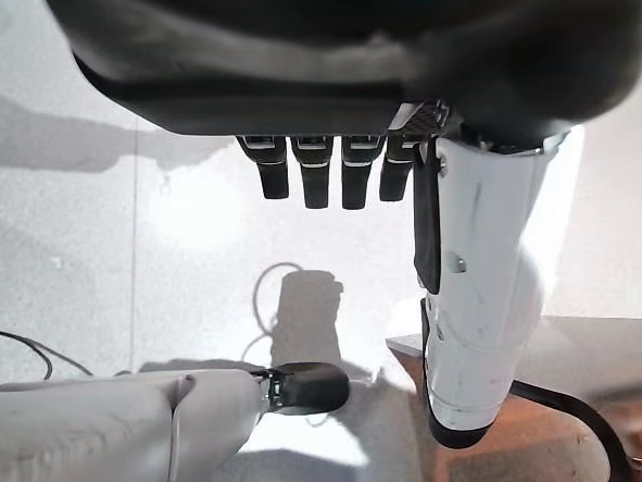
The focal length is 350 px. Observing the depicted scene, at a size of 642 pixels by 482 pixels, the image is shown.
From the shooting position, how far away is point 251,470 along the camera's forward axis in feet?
1.491

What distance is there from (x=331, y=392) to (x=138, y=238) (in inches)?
14.52

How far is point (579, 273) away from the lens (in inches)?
22.87

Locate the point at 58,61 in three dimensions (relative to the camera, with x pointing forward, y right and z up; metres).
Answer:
(0.683, -0.498, 0.341)

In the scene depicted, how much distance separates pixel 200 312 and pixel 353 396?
24.8cm

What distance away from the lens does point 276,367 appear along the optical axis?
502 mm

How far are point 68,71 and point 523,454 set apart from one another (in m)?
0.985

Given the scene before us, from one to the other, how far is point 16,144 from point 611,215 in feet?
3.466

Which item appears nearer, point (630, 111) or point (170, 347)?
point (170, 347)

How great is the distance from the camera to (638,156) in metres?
0.684

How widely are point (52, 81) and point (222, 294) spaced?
0.526m

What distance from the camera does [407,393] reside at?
496 millimetres

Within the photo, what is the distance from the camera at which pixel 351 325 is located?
0.528 m

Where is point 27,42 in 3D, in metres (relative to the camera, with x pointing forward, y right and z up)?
(0.695, -0.567, 0.383)

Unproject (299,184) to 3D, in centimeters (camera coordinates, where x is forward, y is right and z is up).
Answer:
(61.4, -3.7, 9.8)

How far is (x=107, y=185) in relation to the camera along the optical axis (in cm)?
59.1

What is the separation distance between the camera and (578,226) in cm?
61.6

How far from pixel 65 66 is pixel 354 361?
74.9 centimetres

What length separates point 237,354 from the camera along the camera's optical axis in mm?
505

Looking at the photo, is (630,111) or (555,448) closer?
(555,448)

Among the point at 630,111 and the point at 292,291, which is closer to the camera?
the point at 292,291
